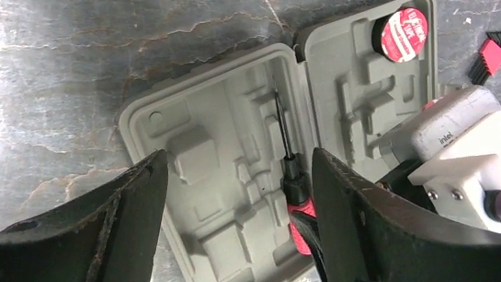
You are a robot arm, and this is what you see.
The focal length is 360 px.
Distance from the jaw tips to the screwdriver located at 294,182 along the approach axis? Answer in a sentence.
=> The screwdriver located at 294,182 lies ahead of the gripper tips, along the gripper axis, by 56 millimetres.
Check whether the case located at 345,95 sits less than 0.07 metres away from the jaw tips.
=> No
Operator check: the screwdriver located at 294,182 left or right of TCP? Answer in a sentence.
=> The screwdriver located at 294,182 is positioned to the gripper's right.
